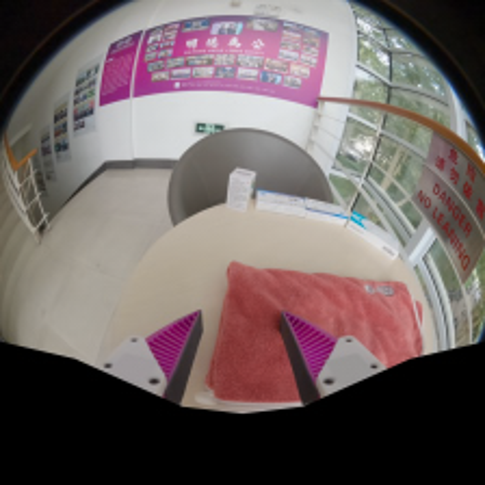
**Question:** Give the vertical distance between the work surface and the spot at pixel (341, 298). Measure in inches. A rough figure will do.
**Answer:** 1in

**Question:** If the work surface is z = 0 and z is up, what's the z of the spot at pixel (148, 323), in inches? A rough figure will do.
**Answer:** 0in

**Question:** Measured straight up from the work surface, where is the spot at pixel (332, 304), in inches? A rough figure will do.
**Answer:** 1in

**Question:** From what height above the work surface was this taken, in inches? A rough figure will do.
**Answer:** 9in

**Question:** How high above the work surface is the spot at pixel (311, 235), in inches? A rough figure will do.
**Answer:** 0in

